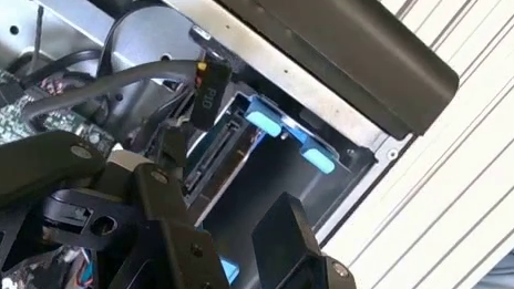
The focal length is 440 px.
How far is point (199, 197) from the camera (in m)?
0.210
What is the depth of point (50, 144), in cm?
10.0
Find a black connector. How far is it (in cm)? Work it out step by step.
Position in the image: (206, 92)
Edges: (194, 126), (218, 59)
Size in the image = sqrt((218 - 194)^2 + (126 - 59)^2) = 71 px
Physical size: about 2.4 cm
Distance from the camera = focal length * physical size / size in the image = 440 * 2.4 / 71 = 14.9 cm
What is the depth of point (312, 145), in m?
0.197
